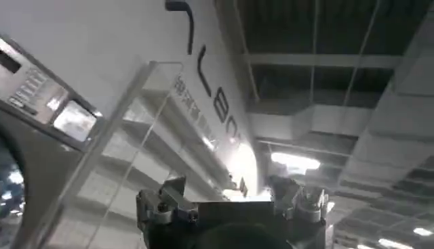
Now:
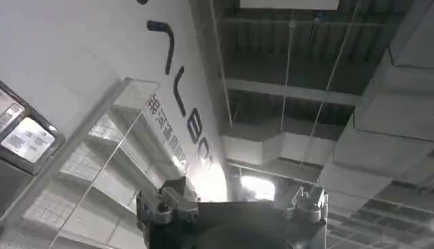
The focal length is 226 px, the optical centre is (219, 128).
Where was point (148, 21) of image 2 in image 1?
[166, 2]
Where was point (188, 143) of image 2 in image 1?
[216, 123]
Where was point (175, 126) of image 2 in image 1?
[202, 106]
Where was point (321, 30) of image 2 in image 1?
out of view
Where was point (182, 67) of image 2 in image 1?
[204, 45]
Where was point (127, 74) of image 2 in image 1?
[151, 57]
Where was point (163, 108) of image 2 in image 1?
[188, 89]
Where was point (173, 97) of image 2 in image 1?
[197, 77]
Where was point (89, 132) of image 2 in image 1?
[123, 117]
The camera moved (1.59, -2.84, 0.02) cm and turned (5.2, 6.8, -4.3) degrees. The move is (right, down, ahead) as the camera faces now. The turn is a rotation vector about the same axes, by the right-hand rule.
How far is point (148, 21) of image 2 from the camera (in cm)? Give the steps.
Match in image 1: (166, 2)
Lens distortion: small
Corrected for the turn = (166, 2) rotated by (-5.2, -6.8, 4.3) degrees = (149, 20)
Shift in x = 149 - 148 = 1 px, too small to triangulate
Estimated depth ≈ 232.2 cm
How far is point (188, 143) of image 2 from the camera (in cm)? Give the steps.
Match in image 1: (216, 123)
Lens distortion: small
Corrected for the turn = (216, 123) rotated by (-5.2, -6.8, 4.3) degrees = (189, 142)
Shift in x = 189 - 188 = 1 px, too small to triangulate
Estimated depth ≈ 411.5 cm
